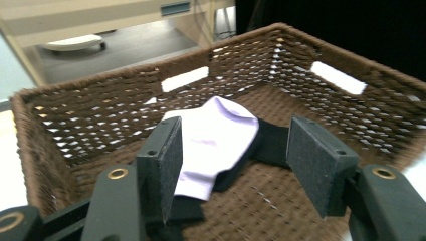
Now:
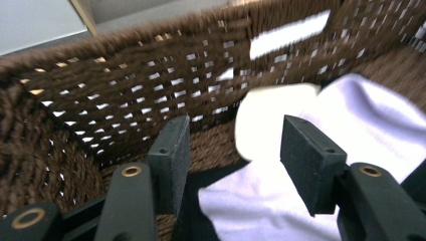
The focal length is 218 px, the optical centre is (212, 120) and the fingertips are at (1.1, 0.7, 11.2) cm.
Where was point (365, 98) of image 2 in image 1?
[223, 107]
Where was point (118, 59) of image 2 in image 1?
[86, 91]
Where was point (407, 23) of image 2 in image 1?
[258, 71]
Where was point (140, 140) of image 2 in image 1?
[97, 146]
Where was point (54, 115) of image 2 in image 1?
[45, 124]
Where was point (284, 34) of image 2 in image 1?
[182, 78]
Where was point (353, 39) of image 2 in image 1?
[226, 81]
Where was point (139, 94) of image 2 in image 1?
[98, 112]
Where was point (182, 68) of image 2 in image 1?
[123, 97]
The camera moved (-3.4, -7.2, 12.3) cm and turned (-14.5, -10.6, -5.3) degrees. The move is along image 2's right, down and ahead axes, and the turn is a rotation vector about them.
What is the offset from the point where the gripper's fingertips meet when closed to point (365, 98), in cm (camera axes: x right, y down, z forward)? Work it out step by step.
Match in image 1: (223, 107)
Lens distortion: small
Corrected for the turn = (223, 107) rotated by (14.5, 10.6, 5.3) degrees = (270, 51)
Disparity in x = 270 − 365 = -95 px
Pixels from centre = 270 − 212 = 58 px
Depth = (focal length × move right − pixels from centre × move ahead) ÷ disparity = (218 × (-3.4) − 58 × 12.3) ÷ (-95) = (-741.2 − 713.4) ÷ (-95) = -1454.6 ÷ (-95) = 15.3 cm
Right of the camera = (x − centre x) × depth ÷ focal length = (365 − 212) × 15.3 ÷ 218 = 10.7 cm
Down from the camera = (y − centre y) × depth ÷ focal length = (98 − 120) × 15.3 ÷ 218 = -1.5 cm
Offset = (right, down, depth) − fingertips = (10.7, -1.5, 15.3) − (1.1, 0.7, 11.2) = (9.6, -2.2, 4.1) cm
Would the fingertips close on that exact spot? no
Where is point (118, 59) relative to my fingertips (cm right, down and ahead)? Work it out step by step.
Match in image 1: (86, 91)
Lens distortion: small
Corrected for the turn = (86, 91) rotated by (14.5, 10.6, 5.3) degrees = (134, 27)
Disparity in y = 27 − 59 = -32 px
Pixels from centre = 27 − 120 = -93 px
Depth = (focal length × move down − pixels from centre × move ahead) ÷ disparity = (218 × (-7.2) − (-93) × 12.3) ÷ (-32) = (-1569.6 − (-1143.9)) ÷ (-32) = -425.7 ÷ (-32) = 13.3 cm
Right of the camera = (x − centre x) × depth ÷ focal length = (118 − 212) × 13.3 ÷ 218 = -5.7 cm
Down from the camera = (y − centre y) × depth ÷ focal length = (59 − 120) × 13.3 ÷ 218 = -3.7 cm
Offset = (right, down, depth) − fingertips = (-5.7, -3.7, 13.3) − (1.1, 0.7, 11.2) = (-6.8, -4.4, 2.1) cm
Would the fingertips close on that exact spot? no
